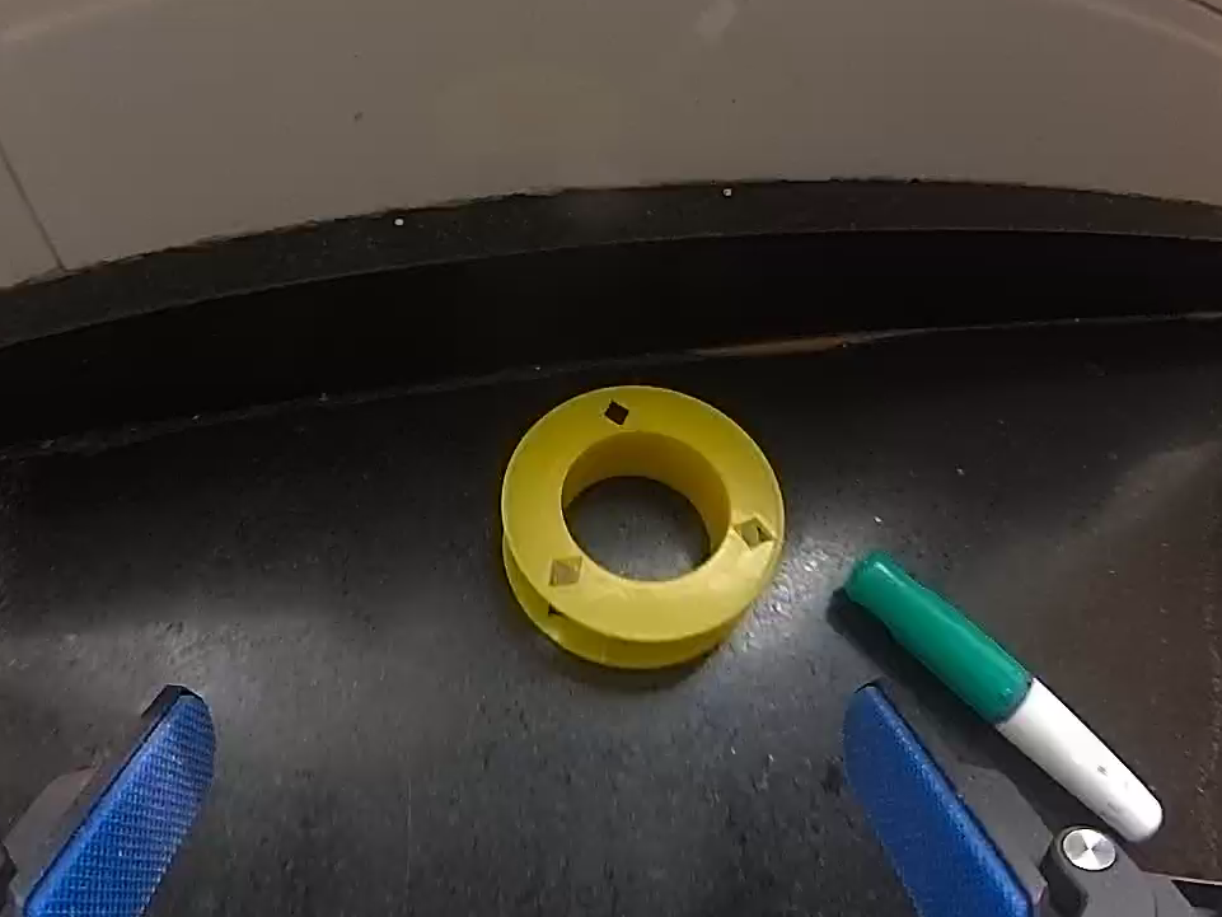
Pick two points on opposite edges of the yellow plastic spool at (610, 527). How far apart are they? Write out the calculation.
Physical size ≈ 5.6 cm
Edges: (502, 527), (783, 527)
Apparent size = 783 - 502 = 281 px
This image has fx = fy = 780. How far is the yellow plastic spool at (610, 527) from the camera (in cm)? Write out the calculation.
Depth = focal length × physical size / apparent size = 780 × 5.6 / 281 = 15.5 cm
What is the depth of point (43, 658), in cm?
15.2
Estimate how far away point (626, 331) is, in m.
0.18
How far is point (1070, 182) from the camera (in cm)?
17.6
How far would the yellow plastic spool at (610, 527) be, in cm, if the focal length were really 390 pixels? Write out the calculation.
Depth = focal length × physical size / apparent size = 390 × 5.6 / 281 = 7.8 cm
